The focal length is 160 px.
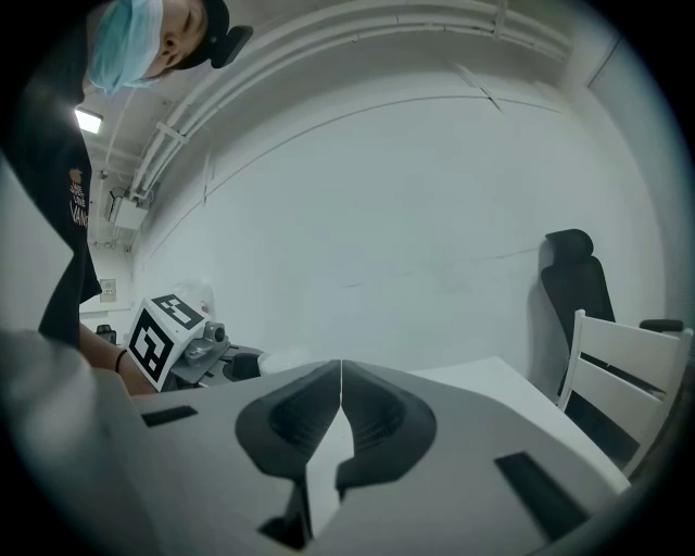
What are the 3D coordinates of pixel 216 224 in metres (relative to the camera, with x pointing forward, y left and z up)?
(1.077, 1.039, 0.439)

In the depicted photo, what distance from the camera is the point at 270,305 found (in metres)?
0.90

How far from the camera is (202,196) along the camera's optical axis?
1.17 meters

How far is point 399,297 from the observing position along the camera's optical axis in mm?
712

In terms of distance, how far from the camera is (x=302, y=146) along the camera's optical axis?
0.87 meters

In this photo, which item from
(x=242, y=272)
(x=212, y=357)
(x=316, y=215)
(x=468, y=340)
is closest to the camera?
(x=212, y=357)

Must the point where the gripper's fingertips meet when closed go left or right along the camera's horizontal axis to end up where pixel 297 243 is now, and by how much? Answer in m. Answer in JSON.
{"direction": "left", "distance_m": 0.260}

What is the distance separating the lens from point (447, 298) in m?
0.65

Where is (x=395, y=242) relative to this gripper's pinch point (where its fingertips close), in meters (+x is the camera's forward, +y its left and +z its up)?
(0.614, -0.234, 0.218)

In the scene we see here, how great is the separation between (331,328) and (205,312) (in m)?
1.03

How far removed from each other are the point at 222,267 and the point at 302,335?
31.73 inches

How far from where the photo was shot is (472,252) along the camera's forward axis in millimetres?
622

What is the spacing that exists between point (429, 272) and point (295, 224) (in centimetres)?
72.7

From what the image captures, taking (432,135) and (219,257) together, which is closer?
(432,135)

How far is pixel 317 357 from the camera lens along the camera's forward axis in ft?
2.66

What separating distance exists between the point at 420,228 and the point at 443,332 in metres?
0.48

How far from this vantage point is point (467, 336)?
2.031ft

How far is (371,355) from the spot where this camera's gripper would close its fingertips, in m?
0.72

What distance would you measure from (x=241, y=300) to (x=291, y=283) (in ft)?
1.40

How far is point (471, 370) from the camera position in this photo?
35.8 cm

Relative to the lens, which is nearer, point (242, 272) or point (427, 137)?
point (427, 137)

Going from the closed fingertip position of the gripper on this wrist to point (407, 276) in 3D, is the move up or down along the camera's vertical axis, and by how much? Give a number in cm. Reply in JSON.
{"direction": "up", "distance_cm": 6.4}

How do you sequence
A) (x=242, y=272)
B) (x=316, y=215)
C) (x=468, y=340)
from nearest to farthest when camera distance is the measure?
(x=468, y=340)
(x=316, y=215)
(x=242, y=272)

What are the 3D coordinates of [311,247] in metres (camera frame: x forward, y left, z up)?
(0.834, 0.183, 0.166)

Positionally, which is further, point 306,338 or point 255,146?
point 255,146

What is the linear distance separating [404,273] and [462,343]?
1.393 feet

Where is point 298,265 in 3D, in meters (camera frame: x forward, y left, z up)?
(0.852, 0.257, 0.071)
